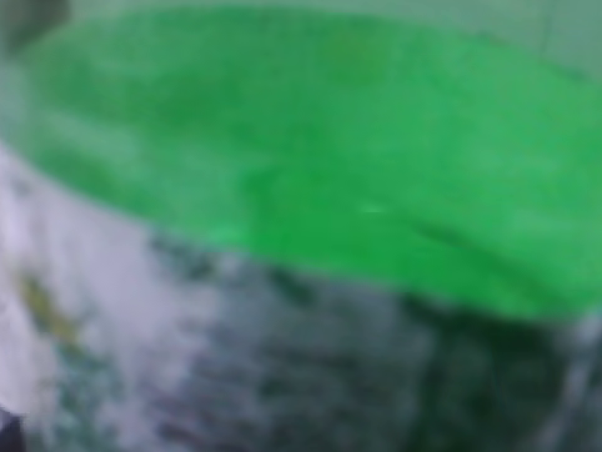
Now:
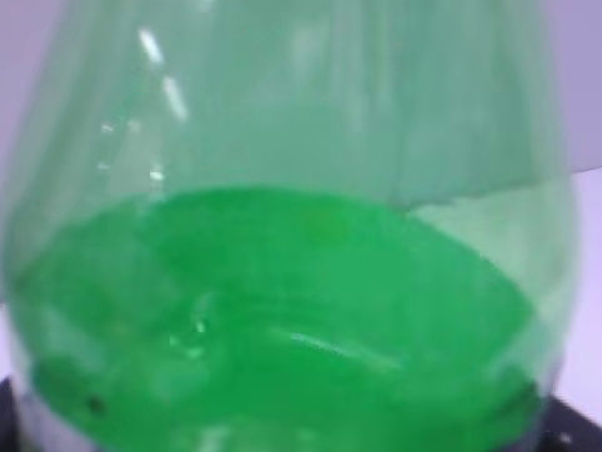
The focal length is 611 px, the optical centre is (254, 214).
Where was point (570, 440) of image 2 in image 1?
on the gripper
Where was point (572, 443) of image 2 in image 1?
on the gripper
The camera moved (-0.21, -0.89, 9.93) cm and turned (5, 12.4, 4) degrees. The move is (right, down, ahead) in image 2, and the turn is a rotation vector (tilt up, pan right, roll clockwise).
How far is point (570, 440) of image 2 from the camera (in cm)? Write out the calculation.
In image 1: it moves with the camera, so can't triangulate
Estimated depth ≈ 8.0 cm
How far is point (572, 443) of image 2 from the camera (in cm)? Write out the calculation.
In image 1: it moves with the camera, so can't triangulate
Estimated depth ≈ 7.9 cm
